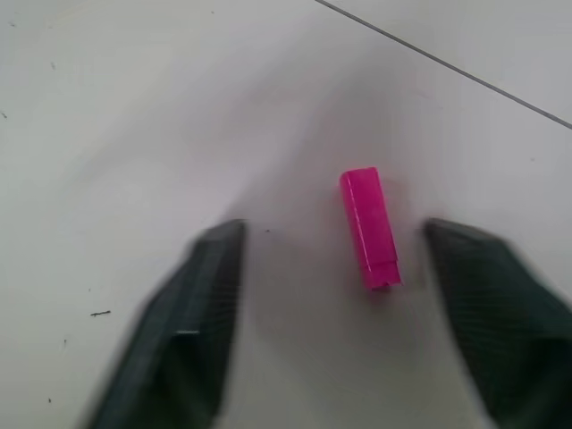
Question: Does the cap near 370,227 or the point at 324,22 sit farther from the camera? Reply in plain English.
Answer: The farther one is the point at 324,22.

Question: Does the point at 439,243 or the point at 459,190 sit farther from the camera? Reply in plain English.
Answer: The farther one is the point at 459,190.

Question: Which is nearest the camera out of the point at 247,214 and the point at 287,39? Reply in plain English.
Answer: The point at 247,214.

